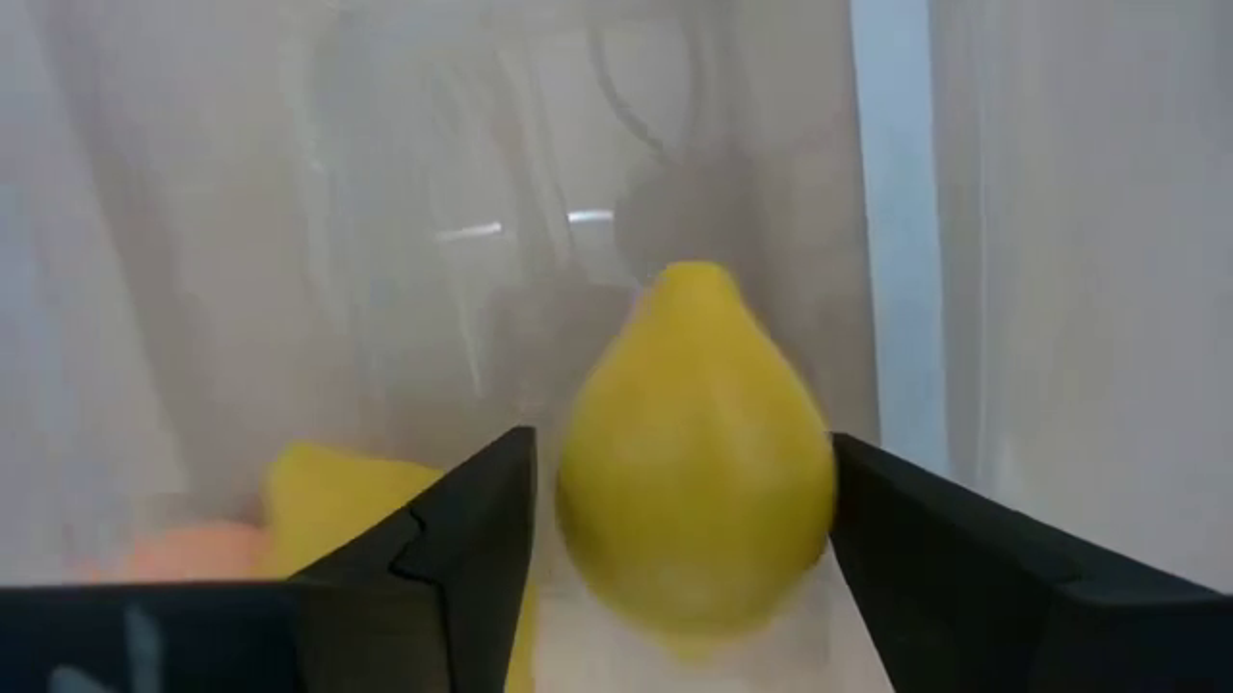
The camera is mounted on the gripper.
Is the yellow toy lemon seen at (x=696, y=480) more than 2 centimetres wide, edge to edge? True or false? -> True
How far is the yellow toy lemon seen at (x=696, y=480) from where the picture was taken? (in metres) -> 0.082 metres
